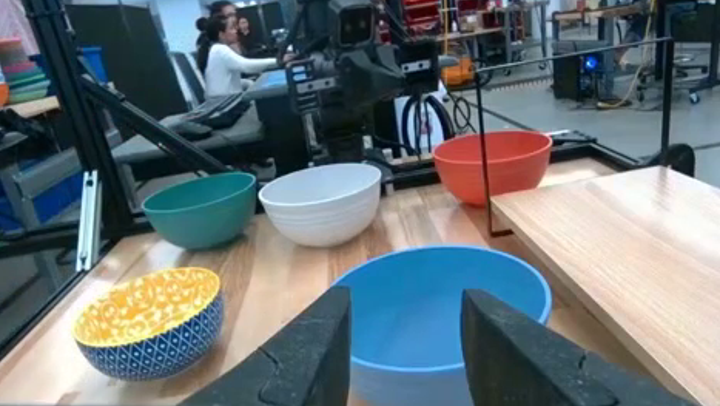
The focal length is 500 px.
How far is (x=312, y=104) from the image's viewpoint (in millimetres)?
588

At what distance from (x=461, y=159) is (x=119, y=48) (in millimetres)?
1831

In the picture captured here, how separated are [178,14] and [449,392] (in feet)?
14.46

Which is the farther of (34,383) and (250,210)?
(250,210)

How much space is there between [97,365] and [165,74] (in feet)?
6.99

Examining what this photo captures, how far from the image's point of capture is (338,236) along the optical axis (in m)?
0.56

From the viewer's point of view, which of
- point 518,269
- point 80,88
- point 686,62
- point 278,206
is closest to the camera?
point 518,269

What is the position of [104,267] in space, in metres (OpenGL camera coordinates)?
(-0.311, -0.079, -0.602)

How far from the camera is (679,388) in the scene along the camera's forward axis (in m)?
0.26

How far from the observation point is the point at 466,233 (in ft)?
1.82

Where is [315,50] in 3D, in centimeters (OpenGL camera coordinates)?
(-5.4, 18.3, -61.2)

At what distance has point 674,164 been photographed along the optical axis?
2.028 feet

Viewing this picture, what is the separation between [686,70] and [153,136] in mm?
4456

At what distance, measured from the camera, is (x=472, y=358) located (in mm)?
96

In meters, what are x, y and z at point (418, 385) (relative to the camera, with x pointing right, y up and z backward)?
(0.031, -0.096, -0.263)

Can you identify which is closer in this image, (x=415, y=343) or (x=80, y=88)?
(x=415, y=343)

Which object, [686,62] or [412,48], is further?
[686,62]

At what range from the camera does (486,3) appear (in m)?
4.08

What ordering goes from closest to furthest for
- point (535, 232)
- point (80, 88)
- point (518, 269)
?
1. point (518, 269)
2. point (535, 232)
3. point (80, 88)

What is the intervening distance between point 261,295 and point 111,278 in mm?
207

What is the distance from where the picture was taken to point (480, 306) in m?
0.09

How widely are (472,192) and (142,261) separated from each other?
40.7cm

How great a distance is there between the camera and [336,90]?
583 millimetres
